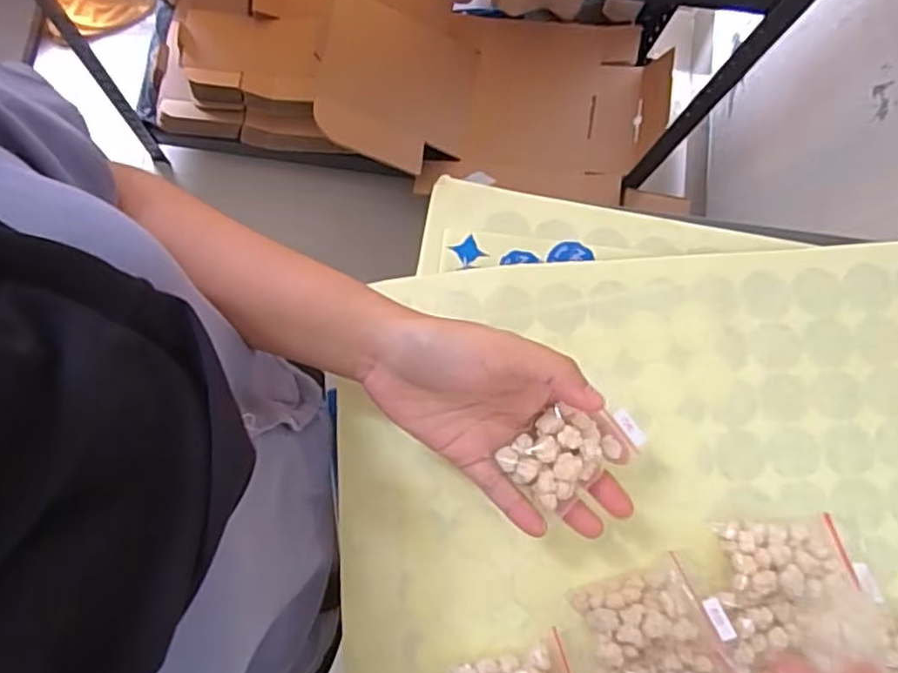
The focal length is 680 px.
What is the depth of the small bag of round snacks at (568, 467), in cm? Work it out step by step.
Edges: (526, 497), (625, 414)
Physical size ≈ 6.3 cm
Size in pixels = sqrt((625 - 526)^2 + (497 - 414)^2) = 129 px
Distance = focal length * physical size / size in pixels = 680 * 6.3 / 129 = 33.2 cm
